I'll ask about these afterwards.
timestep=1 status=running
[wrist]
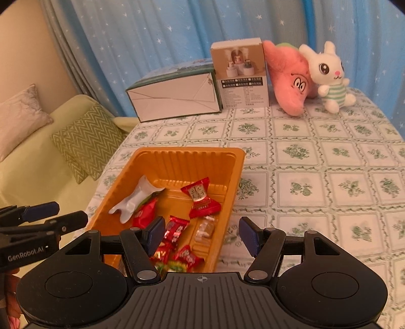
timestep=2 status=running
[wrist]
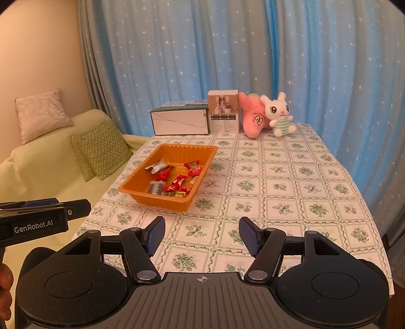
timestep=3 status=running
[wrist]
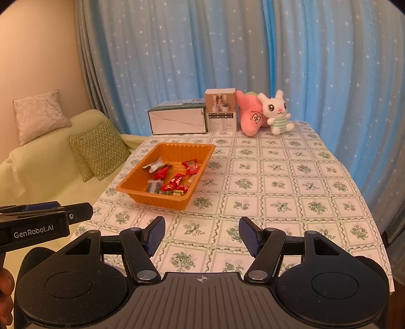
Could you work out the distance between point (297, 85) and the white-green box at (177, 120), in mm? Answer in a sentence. The estimated distance from the white-green box at (177, 120) to point (297, 85) is 630 mm.
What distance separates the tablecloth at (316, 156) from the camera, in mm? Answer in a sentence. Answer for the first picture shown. The tablecloth at (316, 156) has a depth from the camera of 320 mm.
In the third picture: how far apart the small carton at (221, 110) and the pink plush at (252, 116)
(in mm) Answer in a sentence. Taking depth into account, the small carton at (221, 110) and the pink plush at (252, 116) are 136 mm apart.
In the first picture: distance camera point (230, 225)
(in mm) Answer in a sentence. Looking through the camera, point (230, 225) is about 283 mm away.
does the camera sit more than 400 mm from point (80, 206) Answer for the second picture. No.
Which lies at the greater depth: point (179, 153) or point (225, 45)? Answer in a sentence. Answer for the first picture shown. Checking point (179, 153) against point (225, 45), the farther from the camera turns out to be point (225, 45).
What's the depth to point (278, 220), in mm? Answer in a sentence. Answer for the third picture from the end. The camera is separated from point (278, 220) by 264 mm.
